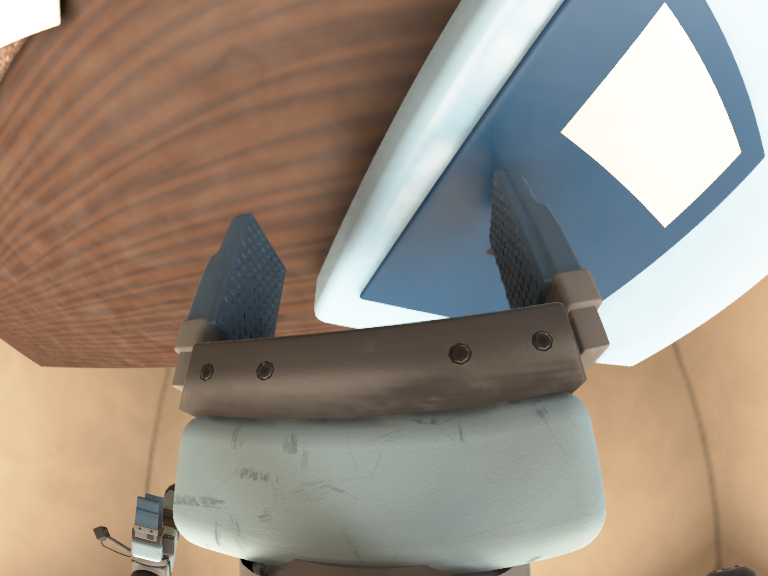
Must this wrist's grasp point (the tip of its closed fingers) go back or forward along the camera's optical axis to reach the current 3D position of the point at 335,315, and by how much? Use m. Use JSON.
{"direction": "forward", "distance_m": 0.092}

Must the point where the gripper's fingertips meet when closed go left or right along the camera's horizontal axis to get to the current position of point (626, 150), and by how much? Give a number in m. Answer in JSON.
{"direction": "right", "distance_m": 0.113}

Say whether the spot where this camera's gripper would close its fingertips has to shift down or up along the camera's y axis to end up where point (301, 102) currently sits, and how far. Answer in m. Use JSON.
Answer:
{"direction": "up", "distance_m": 0.071}

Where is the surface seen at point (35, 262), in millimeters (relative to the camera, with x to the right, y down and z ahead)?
(-415, -30, 218)

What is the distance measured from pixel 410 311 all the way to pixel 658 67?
202mm

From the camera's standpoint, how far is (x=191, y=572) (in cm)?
121.7

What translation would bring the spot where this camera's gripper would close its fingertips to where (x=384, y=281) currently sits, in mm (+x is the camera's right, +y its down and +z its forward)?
(4, 23, 55)

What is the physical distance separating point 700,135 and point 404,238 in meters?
0.170

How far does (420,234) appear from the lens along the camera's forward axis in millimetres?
153

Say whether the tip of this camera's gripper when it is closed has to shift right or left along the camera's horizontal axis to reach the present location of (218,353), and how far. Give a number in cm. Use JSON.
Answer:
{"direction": "left", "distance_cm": 3.9}

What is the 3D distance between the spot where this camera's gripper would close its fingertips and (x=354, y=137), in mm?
69

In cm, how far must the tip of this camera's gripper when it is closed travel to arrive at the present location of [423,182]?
2.8

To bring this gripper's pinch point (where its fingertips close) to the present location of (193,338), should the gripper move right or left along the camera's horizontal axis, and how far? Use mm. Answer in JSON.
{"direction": "left", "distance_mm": 54}

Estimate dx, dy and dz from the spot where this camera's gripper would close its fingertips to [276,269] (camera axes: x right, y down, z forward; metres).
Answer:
(-0.044, 0.018, 0.008)

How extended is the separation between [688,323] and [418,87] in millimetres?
440

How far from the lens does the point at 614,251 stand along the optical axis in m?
0.165

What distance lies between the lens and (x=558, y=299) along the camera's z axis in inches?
2.92

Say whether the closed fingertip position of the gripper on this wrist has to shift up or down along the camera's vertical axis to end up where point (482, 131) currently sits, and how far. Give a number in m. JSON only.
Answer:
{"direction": "up", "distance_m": 0.033}

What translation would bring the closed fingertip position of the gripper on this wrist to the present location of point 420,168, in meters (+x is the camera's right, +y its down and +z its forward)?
(0.018, -0.023, -0.002)

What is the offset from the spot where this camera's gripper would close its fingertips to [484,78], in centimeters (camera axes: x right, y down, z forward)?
(3.9, -4.8, -3.6)
